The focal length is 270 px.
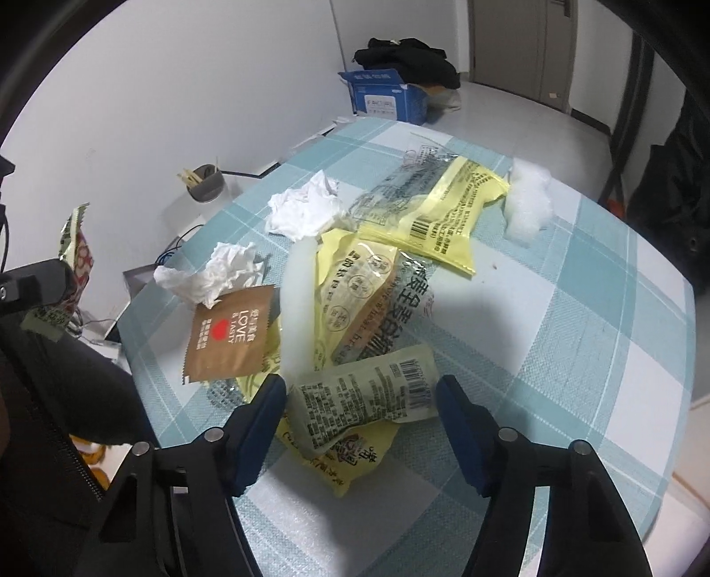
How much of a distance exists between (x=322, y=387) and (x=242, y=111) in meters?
0.998

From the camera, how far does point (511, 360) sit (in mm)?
129

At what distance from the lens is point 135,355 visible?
16.6cm

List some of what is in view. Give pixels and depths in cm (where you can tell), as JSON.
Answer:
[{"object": "pale-green packet", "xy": [364, 400], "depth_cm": 10.8}, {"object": "table", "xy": [599, 333]}]

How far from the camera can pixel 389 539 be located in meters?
0.095

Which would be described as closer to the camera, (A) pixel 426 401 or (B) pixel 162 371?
(A) pixel 426 401

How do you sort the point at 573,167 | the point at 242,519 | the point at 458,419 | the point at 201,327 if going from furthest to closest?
1. the point at 573,167
2. the point at 201,327
3. the point at 242,519
4. the point at 458,419

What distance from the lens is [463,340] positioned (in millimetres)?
139

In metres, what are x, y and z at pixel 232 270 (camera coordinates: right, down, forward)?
(-0.084, -0.024, 0.162)

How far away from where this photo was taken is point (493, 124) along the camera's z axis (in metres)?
1.084

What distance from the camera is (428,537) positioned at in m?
0.092

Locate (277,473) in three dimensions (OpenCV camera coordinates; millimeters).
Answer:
(-44, 86, 118)

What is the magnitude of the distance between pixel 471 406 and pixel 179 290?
0.172 meters

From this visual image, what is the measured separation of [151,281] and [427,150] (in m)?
0.297

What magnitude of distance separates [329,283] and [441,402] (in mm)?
87

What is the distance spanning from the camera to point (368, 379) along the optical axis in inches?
4.48

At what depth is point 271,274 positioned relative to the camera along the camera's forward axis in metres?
0.181
